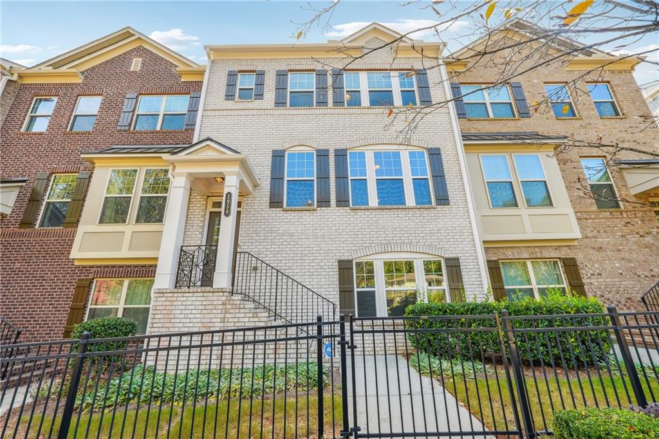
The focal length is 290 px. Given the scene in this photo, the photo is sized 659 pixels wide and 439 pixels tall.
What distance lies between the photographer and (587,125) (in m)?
10.6

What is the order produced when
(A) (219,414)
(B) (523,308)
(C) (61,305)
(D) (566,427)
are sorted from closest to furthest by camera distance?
(D) (566,427) → (A) (219,414) → (B) (523,308) → (C) (61,305)

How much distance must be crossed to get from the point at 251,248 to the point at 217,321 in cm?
235

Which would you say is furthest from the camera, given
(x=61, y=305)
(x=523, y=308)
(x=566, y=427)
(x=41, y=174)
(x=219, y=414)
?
(x=41, y=174)

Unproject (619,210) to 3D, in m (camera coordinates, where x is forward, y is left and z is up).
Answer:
(9.22, -9.26, 0.30)

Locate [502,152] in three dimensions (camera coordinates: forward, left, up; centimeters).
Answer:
(961, -576, 224)

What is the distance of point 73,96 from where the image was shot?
10.8 meters

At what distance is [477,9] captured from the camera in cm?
275

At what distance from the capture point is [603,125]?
1055 centimetres

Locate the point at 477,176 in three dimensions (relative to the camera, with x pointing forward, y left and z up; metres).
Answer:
(9.37, -4.82, 1.41)

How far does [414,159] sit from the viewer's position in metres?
9.20

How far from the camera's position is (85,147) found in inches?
394

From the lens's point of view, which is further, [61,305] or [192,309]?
[61,305]

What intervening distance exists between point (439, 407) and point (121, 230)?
9.32 m

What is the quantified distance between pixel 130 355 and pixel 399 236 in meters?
7.73

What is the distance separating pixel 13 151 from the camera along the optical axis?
9.90 m

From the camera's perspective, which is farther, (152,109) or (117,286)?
(152,109)

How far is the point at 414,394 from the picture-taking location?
4465 mm

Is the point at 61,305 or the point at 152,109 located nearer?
the point at 61,305

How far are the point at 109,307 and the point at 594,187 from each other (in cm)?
1574

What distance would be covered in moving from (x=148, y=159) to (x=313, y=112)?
18.4 ft

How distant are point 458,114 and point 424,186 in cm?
391

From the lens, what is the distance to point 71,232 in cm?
880
